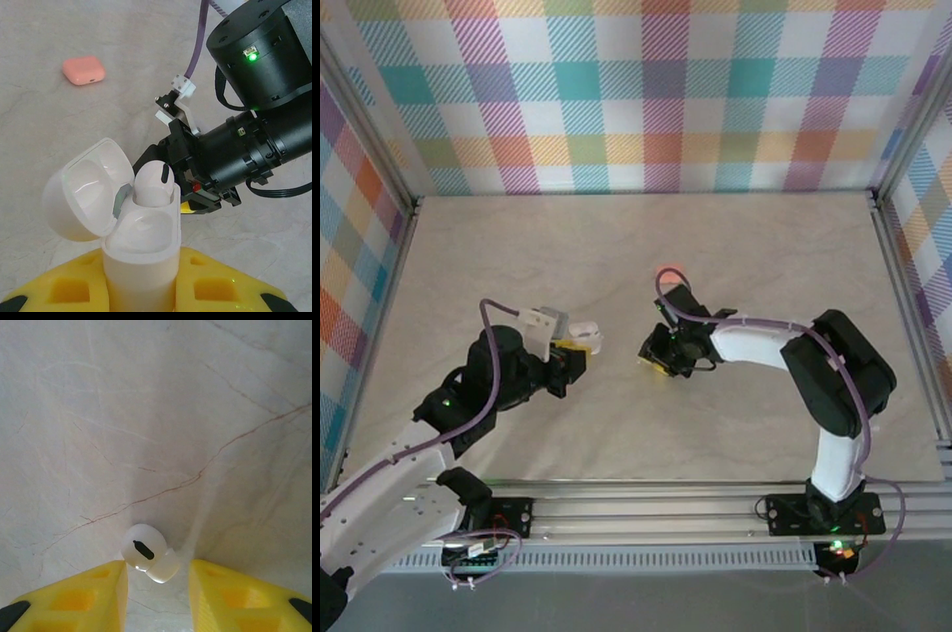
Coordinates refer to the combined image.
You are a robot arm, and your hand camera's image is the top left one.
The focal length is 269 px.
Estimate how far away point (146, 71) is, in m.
0.463
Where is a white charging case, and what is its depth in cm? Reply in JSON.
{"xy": [143, 262], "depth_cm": 6.1}
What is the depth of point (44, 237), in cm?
25.8
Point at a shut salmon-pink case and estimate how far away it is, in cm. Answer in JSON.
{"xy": [84, 69], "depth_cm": 38.1}
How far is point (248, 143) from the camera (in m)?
0.217
